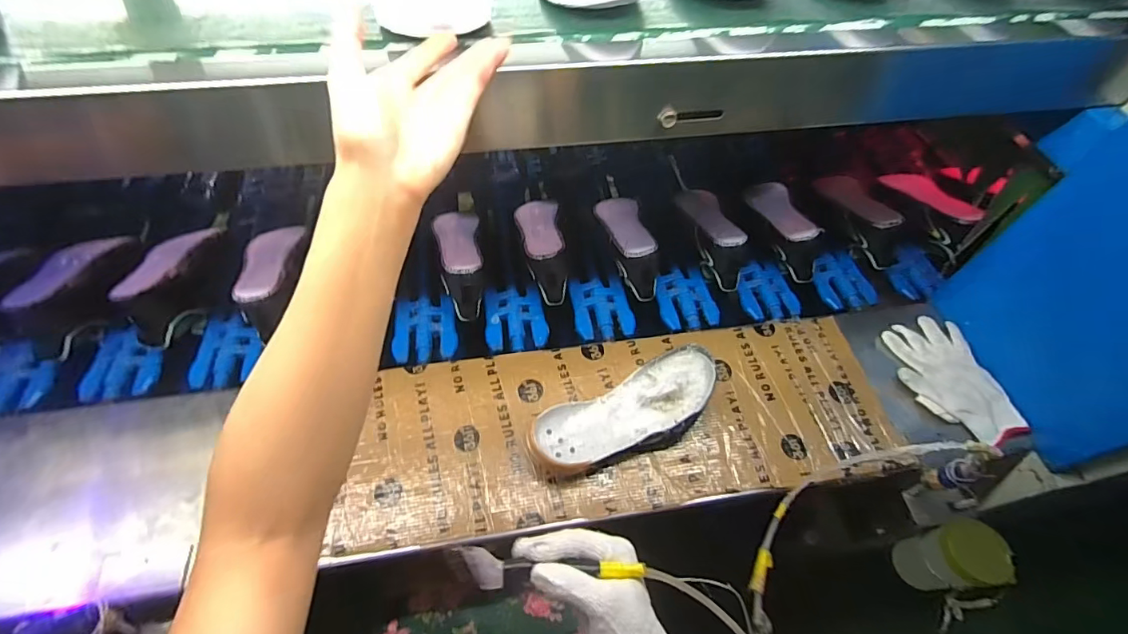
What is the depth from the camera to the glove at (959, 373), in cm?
67.0
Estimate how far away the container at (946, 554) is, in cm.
64.4
